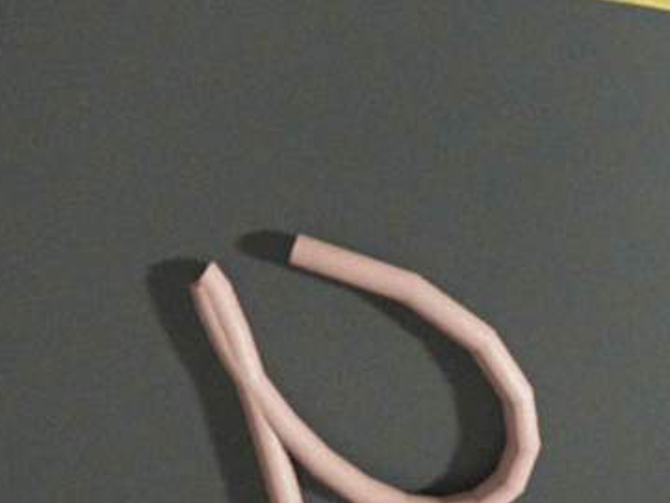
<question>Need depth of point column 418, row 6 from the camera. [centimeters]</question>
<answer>17.8 cm.</answer>
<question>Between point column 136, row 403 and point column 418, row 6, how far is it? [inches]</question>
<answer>About 4.3 in apart.</answer>
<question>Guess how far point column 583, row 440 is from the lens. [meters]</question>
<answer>It's 0.195 m away.</answer>
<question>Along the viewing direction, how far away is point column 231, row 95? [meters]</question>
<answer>0.186 m from the camera.</answer>
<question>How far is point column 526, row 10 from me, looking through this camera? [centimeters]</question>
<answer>Its depth is about 17.6 cm.</answer>
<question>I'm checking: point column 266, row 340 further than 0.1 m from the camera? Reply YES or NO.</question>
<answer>YES.</answer>
